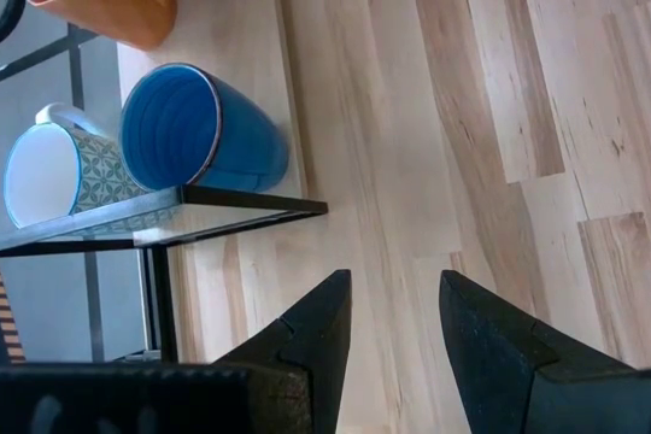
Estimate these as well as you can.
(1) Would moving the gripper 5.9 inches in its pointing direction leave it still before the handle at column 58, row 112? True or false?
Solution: True.
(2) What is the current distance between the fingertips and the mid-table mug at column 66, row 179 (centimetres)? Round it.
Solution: About 29 centimetres.
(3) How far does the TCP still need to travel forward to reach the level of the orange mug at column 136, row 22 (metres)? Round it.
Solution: About 0.30 metres.
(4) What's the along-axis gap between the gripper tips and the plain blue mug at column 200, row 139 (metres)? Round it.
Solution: About 0.21 metres.
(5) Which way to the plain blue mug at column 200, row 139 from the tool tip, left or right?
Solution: Left.
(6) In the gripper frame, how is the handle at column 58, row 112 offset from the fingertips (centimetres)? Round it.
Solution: Left: 25 centimetres, then up: 3 centimetres, then forward: 22 centimetres.
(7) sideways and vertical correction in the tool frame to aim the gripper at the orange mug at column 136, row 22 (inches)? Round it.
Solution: Left: 9 inches, then up: 4 inches.
